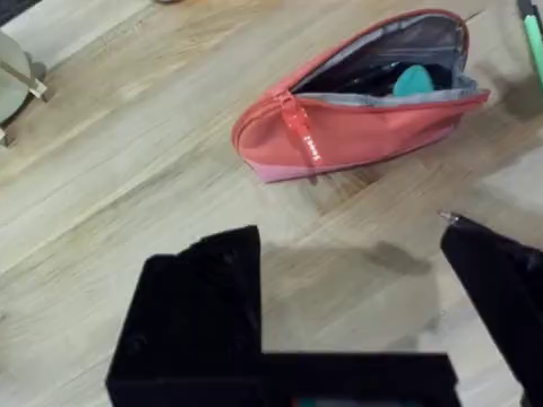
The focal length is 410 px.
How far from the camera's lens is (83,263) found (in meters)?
0.432

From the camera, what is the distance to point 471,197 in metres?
0.411

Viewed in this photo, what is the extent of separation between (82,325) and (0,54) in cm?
28.9

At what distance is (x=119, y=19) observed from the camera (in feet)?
1.580

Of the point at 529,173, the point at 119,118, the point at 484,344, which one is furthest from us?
the point at 119,118

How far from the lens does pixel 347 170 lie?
1.397 feet

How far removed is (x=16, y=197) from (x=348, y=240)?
36.7cm

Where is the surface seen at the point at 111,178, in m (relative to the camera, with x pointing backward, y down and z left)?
(-0.447, -0.028, 0.176)

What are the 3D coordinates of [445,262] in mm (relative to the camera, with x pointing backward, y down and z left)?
(-402, 57, -167)

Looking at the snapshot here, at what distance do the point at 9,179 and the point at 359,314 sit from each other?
40.8cm

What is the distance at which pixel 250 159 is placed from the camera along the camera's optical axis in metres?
0.404

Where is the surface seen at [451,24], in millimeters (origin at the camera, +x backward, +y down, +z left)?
(-362, -154, -155)

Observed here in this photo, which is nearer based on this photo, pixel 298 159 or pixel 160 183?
pixel 298 159

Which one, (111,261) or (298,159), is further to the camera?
(111,261)

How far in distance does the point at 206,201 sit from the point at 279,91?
0.483ft

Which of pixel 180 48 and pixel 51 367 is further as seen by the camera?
pixel 180 48

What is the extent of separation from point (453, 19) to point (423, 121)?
0.093 m

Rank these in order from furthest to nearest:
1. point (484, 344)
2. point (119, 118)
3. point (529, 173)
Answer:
point (119, 118), point (529, 173), point (484, 344)

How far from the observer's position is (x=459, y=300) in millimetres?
395

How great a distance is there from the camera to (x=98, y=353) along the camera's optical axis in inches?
16.27

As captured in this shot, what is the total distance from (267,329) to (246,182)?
0.494 feet

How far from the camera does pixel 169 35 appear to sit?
47.2 centimetres

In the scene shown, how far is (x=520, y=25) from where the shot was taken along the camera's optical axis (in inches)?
17.29
